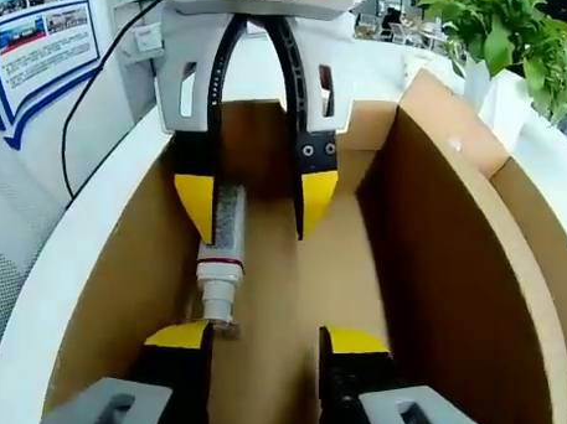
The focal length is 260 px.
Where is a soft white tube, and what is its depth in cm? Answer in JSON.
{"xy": [221, 260], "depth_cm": 15.4}
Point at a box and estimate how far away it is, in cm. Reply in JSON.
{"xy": [438, 252], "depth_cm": 11.7}
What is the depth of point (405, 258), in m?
0.155
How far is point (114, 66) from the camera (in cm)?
169.6
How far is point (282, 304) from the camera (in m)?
0.158
